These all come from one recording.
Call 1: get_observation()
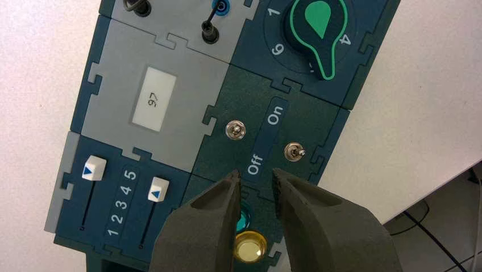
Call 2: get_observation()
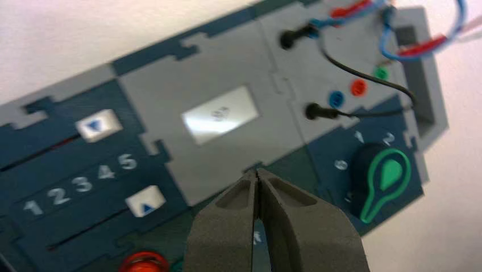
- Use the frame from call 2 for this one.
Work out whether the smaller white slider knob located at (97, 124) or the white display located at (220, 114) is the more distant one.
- the white display
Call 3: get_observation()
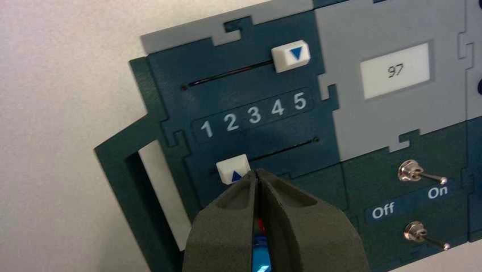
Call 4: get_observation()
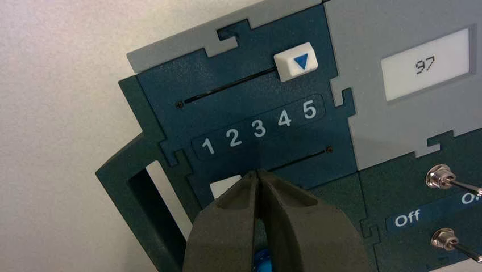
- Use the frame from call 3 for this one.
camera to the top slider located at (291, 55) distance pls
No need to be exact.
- 5 inches
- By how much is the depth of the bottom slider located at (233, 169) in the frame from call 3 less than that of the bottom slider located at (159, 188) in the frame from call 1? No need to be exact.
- 2 inches
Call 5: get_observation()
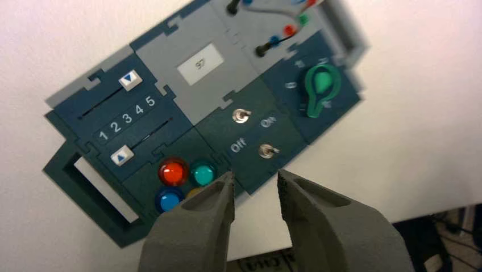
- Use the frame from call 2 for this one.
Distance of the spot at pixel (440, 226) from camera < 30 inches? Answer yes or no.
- yes
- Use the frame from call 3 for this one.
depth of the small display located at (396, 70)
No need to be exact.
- 6 inches
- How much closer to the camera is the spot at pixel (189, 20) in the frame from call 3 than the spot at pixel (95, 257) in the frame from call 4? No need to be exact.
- 2 inches
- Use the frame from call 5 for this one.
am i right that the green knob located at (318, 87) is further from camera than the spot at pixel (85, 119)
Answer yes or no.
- yes
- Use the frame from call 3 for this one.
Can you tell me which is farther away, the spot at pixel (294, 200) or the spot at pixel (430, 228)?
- the spot at pixel (430, 228)
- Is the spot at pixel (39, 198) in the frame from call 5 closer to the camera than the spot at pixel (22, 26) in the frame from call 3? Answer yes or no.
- no
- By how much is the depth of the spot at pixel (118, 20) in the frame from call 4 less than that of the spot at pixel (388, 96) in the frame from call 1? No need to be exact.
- 4 inches
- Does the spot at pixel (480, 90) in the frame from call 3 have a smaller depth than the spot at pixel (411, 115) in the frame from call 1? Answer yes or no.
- yes
